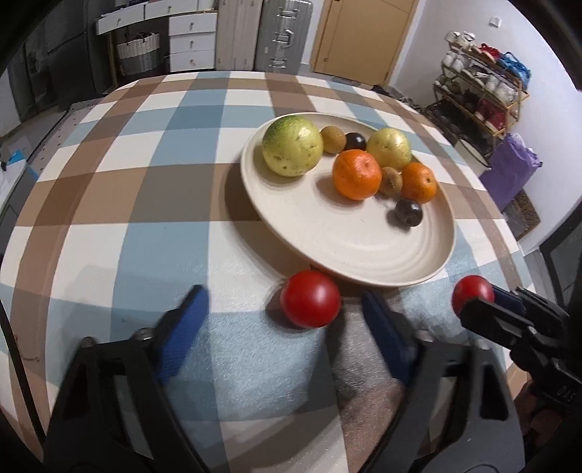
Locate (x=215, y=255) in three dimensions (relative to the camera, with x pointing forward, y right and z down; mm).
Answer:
(138, -44, 18)

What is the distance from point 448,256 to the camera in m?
0.137

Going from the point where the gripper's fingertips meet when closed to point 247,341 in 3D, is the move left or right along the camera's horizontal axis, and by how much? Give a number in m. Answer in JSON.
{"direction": "left", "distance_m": 0.020}

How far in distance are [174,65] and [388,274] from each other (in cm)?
187.3

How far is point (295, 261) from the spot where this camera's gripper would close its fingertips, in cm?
2.1

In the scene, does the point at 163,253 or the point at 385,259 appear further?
the point at 385,259

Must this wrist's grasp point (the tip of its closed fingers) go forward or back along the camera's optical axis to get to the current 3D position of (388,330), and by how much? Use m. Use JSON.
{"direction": "back", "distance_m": 0.054}

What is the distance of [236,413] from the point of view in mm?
85

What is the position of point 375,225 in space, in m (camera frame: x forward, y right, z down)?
(0.174, 0.075, -0.002)

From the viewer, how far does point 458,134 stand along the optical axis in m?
1.067

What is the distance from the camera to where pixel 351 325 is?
0.126m

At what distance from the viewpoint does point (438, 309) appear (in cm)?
14.0

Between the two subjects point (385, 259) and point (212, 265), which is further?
point (385, 259)

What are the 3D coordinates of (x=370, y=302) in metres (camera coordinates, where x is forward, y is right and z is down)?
(0.101, 0.042, 0.037)

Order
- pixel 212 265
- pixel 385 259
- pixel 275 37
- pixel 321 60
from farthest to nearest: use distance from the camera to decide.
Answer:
pixel 321 60, pixel 275 37, pixel 385 259, pixel 212 265

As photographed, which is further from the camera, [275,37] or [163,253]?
[275,37]

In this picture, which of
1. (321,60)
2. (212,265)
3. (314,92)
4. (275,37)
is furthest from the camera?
(321,60)

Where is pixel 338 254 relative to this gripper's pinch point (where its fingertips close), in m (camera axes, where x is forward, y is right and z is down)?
(0.021, 0.038, -0.016)

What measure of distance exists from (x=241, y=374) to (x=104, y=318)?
0.091 m

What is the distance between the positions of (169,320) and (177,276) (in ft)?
0.174

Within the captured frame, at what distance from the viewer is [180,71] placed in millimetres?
1276

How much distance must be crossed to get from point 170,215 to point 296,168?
3.90 inches

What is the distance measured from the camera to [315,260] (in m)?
0.116

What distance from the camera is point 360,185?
160mm

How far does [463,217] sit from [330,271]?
228mm

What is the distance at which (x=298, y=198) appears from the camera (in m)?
0.174

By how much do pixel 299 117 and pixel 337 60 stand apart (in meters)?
2.311
